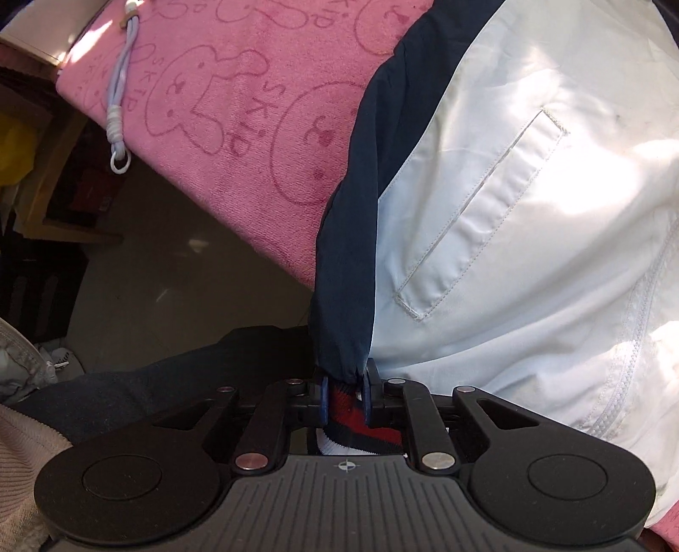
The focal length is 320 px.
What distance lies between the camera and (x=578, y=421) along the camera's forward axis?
5.16 inches

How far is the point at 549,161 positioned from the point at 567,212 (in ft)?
0.089

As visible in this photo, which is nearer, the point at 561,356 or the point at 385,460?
the point at 385,460

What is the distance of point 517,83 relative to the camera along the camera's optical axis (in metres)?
0.127

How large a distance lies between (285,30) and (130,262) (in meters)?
1.157

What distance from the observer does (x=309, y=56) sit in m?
0.152

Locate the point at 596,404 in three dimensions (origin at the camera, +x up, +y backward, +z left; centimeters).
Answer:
(-6.1, -12.8, -13.9)

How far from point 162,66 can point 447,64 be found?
0.202 metres

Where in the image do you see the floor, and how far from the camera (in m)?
[191,263], 0.963 m

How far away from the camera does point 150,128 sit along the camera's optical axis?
0.548 ft

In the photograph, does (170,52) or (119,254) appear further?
(119,254)

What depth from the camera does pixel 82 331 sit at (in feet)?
3.539

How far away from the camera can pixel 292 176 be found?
160 mm

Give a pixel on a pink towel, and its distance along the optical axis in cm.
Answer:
(238,128), 15.9 cm

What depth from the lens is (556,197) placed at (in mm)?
126

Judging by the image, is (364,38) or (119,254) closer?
(364,38)

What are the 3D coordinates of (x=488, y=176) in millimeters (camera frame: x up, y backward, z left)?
(56, -133, -67)

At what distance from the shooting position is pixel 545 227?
13.0cm

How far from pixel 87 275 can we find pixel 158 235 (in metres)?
0.478

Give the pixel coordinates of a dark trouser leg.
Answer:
[170, 374]
